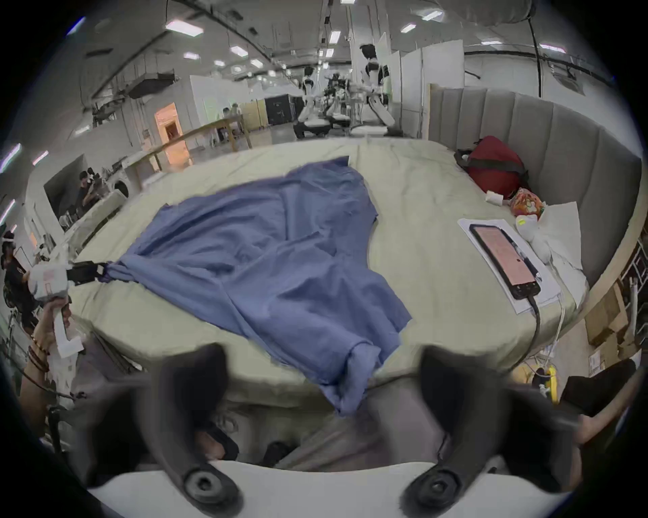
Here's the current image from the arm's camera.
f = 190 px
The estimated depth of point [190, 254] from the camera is 0.27 metres.
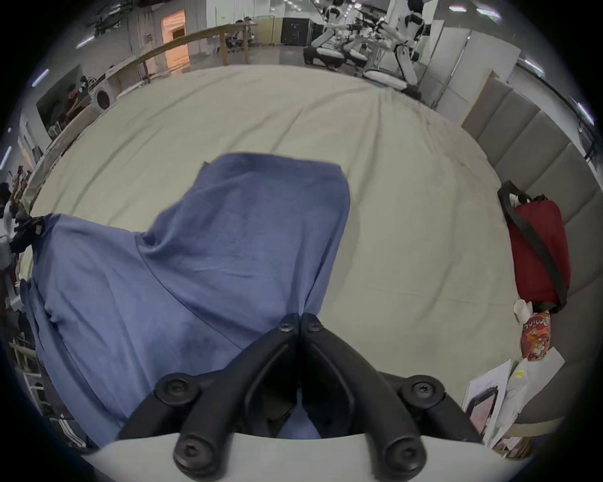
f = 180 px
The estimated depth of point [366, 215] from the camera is 0.17 metres.
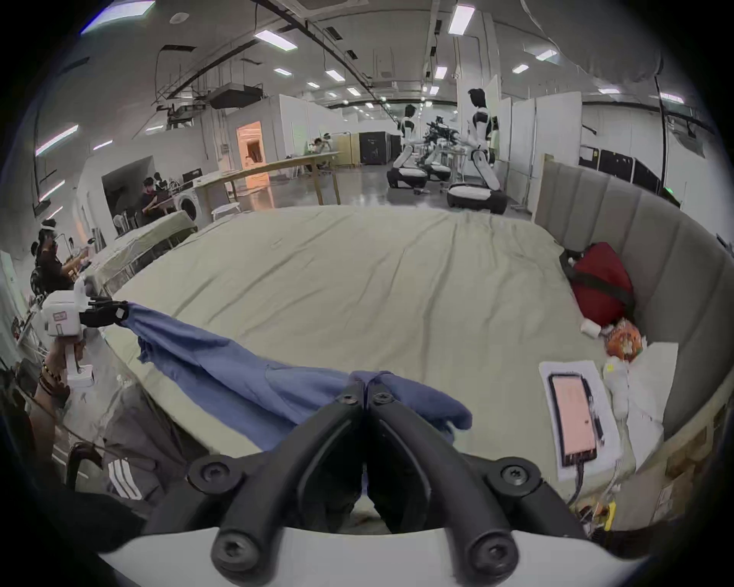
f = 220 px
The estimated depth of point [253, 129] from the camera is 5.15 metres.
